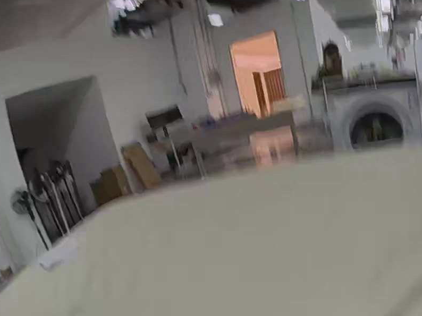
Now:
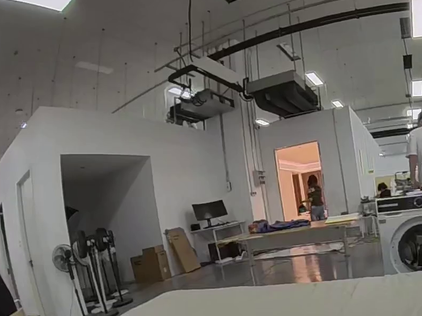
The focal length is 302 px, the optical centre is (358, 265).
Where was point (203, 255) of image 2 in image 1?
[162, 165]
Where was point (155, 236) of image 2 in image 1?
[112, 155]
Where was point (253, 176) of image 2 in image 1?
[208, 76]
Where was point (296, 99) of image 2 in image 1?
out of view
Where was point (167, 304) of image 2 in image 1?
[105, 216]
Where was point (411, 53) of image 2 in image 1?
out of view
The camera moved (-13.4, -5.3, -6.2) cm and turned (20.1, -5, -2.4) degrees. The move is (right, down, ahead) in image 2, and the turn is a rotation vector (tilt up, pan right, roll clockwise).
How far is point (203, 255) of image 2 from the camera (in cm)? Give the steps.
Match in image 1: (162, 165)
Lens distortion: too large to triangulate
Depth by eye ≈ 575.4 cm
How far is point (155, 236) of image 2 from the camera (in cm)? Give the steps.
Match in image 1: (112, 155)
Lens distortion: too large to triangulate
Depth by eye ≈ 474.3 cm
